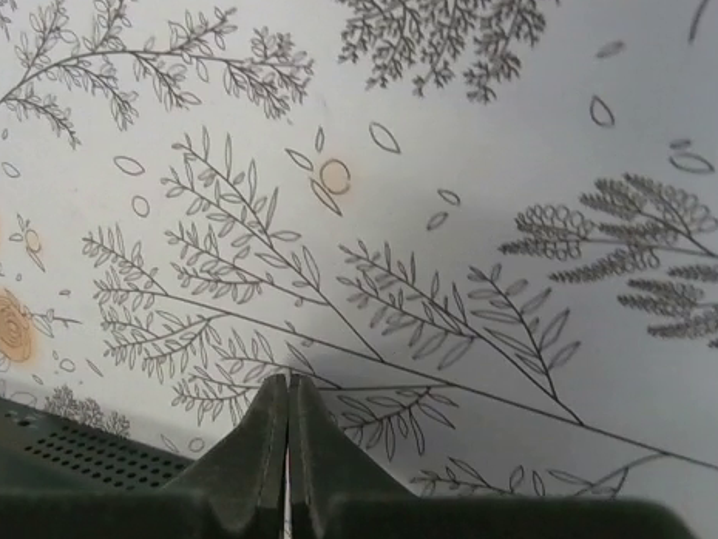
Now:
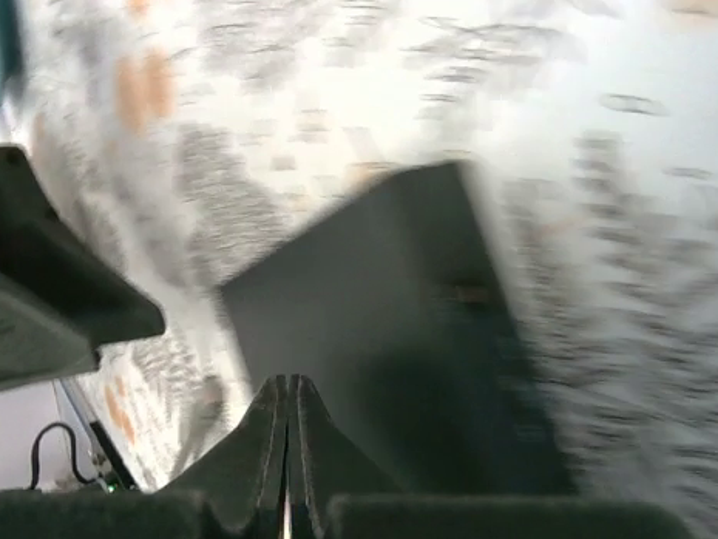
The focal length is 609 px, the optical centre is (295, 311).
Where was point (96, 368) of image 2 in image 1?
out of view
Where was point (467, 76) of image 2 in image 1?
hidden
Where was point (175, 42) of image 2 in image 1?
[44, 299]
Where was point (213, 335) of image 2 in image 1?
out of view
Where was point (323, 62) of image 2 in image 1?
hidden
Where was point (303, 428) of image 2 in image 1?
on the gripper
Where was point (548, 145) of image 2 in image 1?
out of view
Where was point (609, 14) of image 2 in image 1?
out of view
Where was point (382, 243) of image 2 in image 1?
out of view
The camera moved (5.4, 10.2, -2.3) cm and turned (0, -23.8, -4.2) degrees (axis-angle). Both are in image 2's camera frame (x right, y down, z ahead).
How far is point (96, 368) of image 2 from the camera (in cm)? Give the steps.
Same point in image 1: out of view, so can't triangulate
Depth by eye ≈ 21.6 cm
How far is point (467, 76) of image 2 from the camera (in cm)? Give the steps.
Same point in image 1: hidden, so can't triangulate
Depth by eye ≈ 13.0 cm
